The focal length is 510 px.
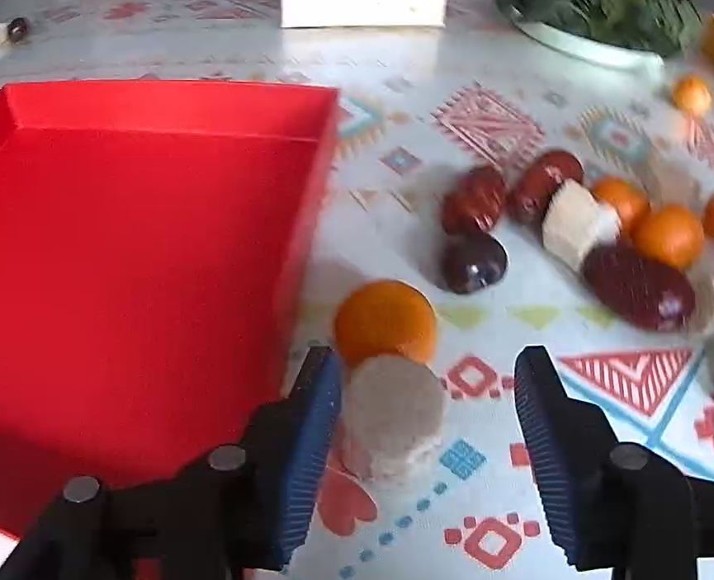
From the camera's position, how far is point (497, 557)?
14.2 centimetres

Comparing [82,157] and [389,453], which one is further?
[82,157]

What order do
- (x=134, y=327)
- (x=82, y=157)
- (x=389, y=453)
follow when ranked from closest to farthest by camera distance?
(x=389, y=453)
(x=134, y=327)
(x=82, y=157)

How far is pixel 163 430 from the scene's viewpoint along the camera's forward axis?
0.544 ft

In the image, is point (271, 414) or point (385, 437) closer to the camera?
point (271, 414)

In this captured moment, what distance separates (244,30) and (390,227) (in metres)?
0.264

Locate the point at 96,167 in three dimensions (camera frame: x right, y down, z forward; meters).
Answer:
(-0.150, -0.064, 0.255)

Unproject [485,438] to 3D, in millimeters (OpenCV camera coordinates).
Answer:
(44, 53, 169)

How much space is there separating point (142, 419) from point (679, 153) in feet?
1.154

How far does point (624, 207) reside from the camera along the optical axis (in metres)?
0.211

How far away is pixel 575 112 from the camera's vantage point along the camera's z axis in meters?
0.314

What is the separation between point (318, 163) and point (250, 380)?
0.309ft

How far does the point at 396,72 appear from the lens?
0.339 m

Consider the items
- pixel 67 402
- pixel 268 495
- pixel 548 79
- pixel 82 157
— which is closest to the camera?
pixel 268 495

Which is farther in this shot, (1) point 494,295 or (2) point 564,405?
(1) point 494,295

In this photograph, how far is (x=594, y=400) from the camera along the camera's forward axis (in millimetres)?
177

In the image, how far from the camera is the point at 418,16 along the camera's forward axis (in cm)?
38.1

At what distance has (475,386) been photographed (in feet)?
0.600

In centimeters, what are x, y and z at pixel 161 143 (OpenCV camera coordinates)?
(-11.5, -8.0, 27.0)

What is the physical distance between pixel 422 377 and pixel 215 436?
0.075 metres

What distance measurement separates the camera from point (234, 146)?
10.53 inches

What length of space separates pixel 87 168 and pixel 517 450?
25.9 cm

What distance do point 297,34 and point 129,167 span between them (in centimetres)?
20.3
